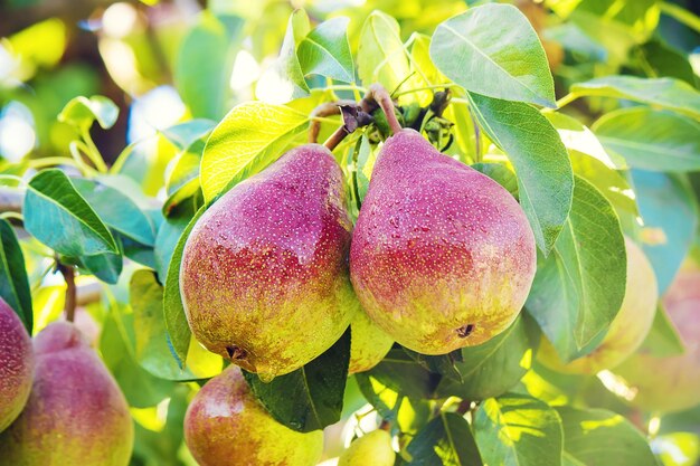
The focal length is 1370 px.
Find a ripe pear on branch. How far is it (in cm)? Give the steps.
Location: (437, 249)
Edge pixels: (386, 95), (473, 343)
Size in pixels = sqrt((473 - 386)^2 + (343 - 95)^2) = 263 px
Physical size ≈ 9.5 cm
Distance from the camera = focal length * physical size / size in pixels = 1370 * 9.5 / 263 = 49.5 cm
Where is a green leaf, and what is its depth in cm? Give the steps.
Location: (582, 275)
Edge pixels: (564, 360), (599, 192)
Size in pixels = sqrt((599 - 564)^2 + (360 - 192)^2) = 172 px
Physical size ≈ 7.4 cm
Distance from the camera = focal length * physical size / size in pixels = 1370 * 7.4 / 172 = 58.9 cm
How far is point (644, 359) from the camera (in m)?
0.811
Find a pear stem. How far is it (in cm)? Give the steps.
Location: (68, 289)
Edge pixels: (66, 265), (72, 321)
Size in pixels = sqrt((72 - 66)^2 + (321 - 265)^2) = 56 px
Physical size ≈ 2.9 cm
Distance from the camera = focal length * physical size / size in pixels = 1370 * 2.9 / 56 = 70.9 cm
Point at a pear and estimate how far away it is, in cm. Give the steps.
Location: (272, 265)
Edge pixels: (243, 365), (310, 144)
Size in pixels = sqrt((310 - 243)^2 + (365 - 144)^2) = 231 px
Physical size ≈ 8.5 cm
Distance from the camera = focal length * physical size / size in pixels = 1370 * 8.5 / 231 = 50.4 cm
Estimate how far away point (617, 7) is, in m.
0.916
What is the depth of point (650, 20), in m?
0.920
